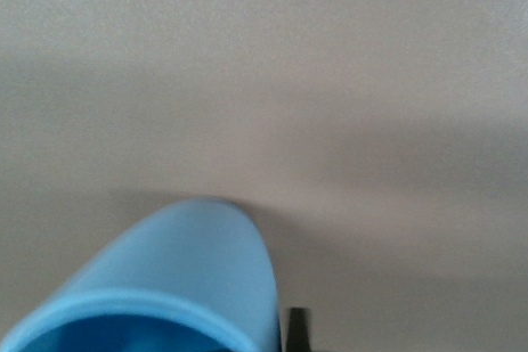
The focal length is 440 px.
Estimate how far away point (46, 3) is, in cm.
18.3
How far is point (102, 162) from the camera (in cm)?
20.1
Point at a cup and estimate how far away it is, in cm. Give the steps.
Position in the image: (179, 292)
Endpoints: (29, 315), (278, 324)
Span in the image = √((278 − 29)² + (324 − 315)²) = 249 px
Real span ≈ 7.1 cm
Distance from the camera = focal length × real span / span in the image = 440 × 7.1 / 249 = 12.5 cm
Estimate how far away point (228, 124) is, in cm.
19.6
